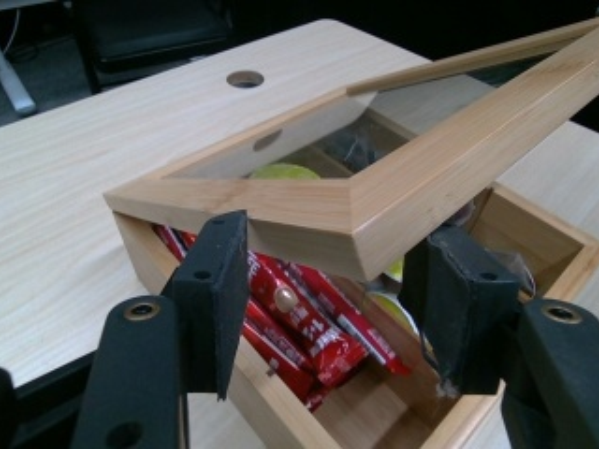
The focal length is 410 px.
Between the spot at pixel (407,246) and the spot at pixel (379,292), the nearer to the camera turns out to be the spot at pixel (407,246).
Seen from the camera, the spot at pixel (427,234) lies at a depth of 8 cm.
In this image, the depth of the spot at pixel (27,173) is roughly 39 cm.
